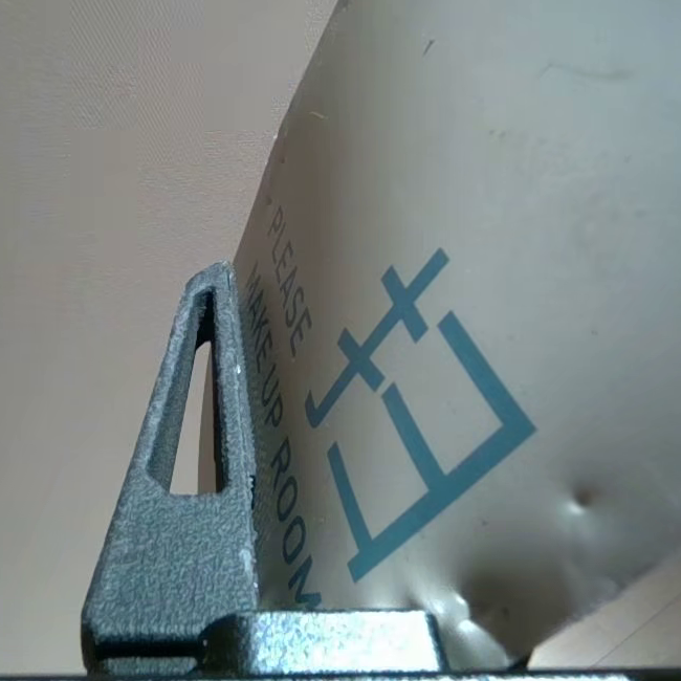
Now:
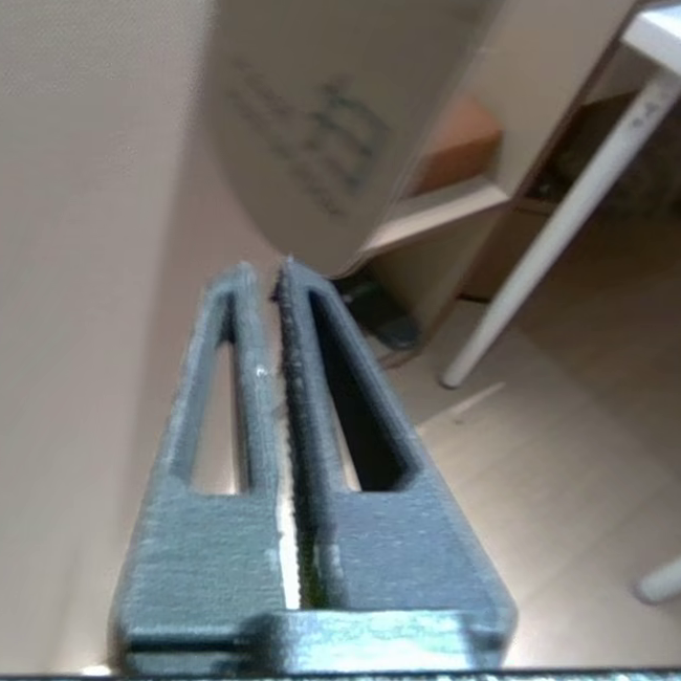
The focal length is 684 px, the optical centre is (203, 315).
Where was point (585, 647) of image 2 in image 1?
out of view
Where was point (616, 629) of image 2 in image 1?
out of view
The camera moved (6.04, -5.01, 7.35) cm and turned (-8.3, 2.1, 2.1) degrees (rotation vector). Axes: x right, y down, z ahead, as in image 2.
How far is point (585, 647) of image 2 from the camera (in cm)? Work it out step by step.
In image 1: out of view, so can't triangulate
Depth: about 107.8 cm
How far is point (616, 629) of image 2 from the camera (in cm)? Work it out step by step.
In image 1: out of view, so can't triangulate
Depth: about 110.9 cm
